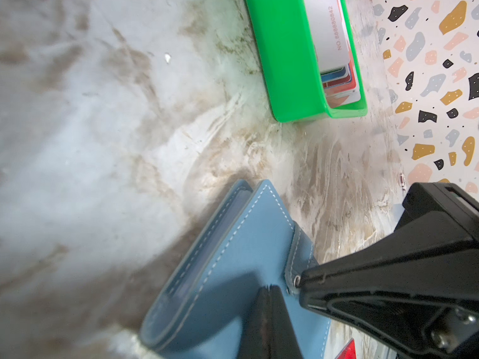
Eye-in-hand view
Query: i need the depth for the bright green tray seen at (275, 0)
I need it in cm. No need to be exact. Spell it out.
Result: Twelve centimetres
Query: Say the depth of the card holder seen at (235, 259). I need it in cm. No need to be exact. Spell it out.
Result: Eight centimetres
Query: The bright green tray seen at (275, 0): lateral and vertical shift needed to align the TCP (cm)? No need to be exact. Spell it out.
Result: Right by zero centimetres; up by twelve centimetres
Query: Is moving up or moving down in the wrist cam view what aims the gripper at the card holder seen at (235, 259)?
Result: Up
